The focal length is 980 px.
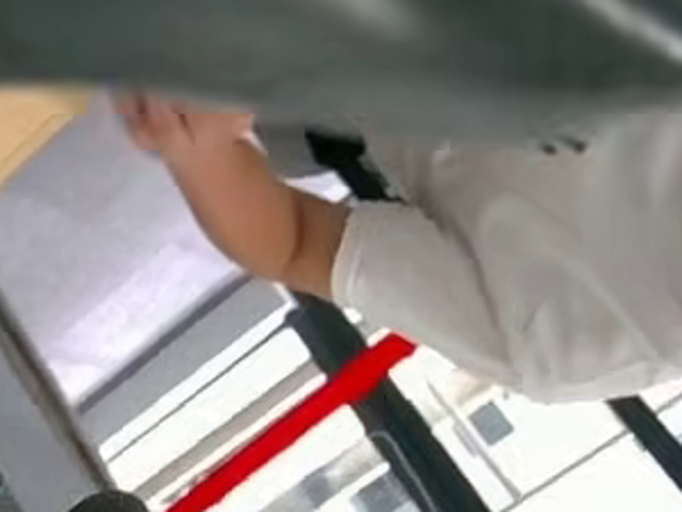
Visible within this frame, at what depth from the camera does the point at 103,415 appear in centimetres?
381.3

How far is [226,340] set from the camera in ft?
12.218

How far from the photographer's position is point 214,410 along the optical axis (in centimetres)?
397.2

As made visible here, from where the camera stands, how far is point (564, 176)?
33.12 inches
